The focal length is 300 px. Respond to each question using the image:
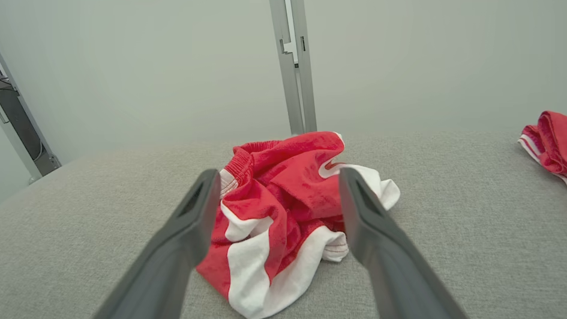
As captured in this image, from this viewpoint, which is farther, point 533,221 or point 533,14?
point 533,14

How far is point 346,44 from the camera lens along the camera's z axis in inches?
28.39

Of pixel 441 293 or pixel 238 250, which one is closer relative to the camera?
pixel 441 293

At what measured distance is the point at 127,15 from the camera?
2.625 feet

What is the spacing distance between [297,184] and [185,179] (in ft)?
0.79

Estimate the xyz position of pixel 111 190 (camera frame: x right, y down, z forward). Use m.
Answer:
(-0.265, 0.049, 0.445)

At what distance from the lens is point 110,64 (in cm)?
88.9

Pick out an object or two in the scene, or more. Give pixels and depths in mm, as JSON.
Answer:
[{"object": "garment", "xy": [278, 214], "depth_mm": 230}]

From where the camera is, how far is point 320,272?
0.26m

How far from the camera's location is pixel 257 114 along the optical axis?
0.87 m

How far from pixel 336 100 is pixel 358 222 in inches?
29.07

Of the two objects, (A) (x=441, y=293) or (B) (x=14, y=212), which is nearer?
(A) (x=441, y=293)

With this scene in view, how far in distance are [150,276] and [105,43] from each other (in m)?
1.01

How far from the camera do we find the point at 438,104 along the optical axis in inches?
29.22

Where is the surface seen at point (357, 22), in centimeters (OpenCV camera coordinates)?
(17.2, -31.9, 69.3)

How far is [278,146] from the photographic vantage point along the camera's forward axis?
0.29 metres

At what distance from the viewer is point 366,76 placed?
2.450 ft

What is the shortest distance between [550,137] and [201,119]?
80.8 cm
